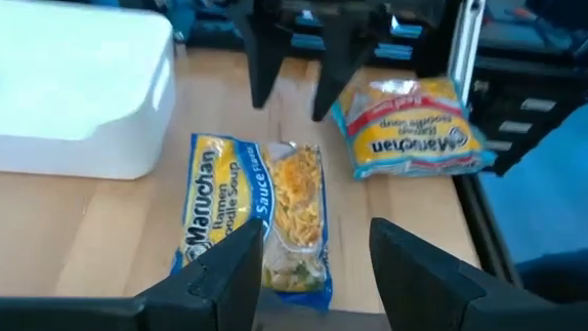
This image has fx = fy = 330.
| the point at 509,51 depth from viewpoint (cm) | 46.3 |
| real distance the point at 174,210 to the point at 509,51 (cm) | 47.9 |
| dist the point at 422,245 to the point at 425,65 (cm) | 39.5 |
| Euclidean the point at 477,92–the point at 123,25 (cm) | 44.8 |
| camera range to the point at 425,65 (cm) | 42.5 |
